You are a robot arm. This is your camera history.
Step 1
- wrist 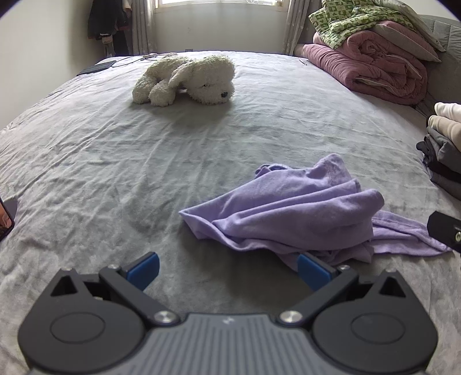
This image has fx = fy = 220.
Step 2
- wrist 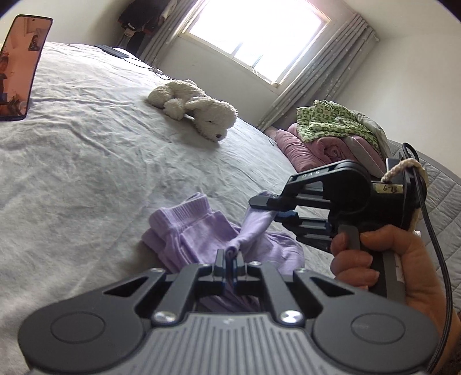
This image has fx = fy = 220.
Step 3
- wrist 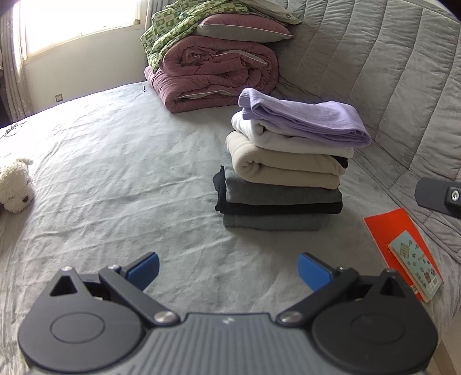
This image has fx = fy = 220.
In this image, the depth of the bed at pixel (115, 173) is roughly 490 mm.
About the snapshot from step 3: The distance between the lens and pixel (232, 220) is 391 mm.
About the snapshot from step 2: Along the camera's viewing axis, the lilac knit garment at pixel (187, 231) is 213 mm out.
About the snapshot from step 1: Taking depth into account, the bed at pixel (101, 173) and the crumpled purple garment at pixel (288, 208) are 275 mm apart.
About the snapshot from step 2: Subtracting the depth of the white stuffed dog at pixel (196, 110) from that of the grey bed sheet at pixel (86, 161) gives -351 mm.
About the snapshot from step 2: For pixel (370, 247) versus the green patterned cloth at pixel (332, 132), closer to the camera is pixel (370, 247).
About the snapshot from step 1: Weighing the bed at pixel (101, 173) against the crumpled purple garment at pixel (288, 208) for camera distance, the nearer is the crumpled purple garment.
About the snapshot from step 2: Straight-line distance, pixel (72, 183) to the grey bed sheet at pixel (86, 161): 47 mm.
